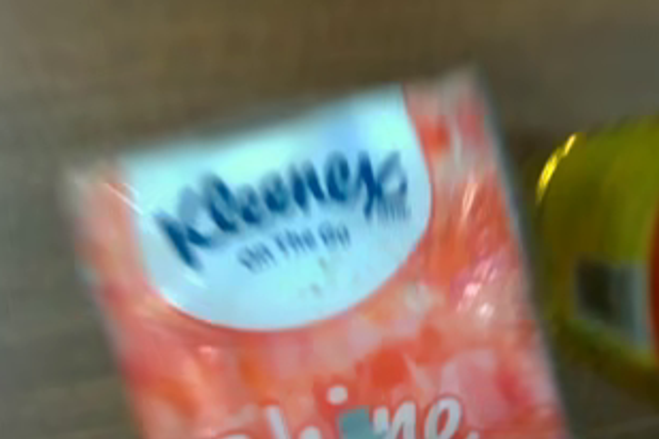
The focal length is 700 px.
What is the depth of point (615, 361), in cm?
14.3
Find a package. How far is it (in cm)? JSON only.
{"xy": [301, 244], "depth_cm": 8.1}
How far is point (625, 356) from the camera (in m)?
0.14
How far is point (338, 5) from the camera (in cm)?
19.8
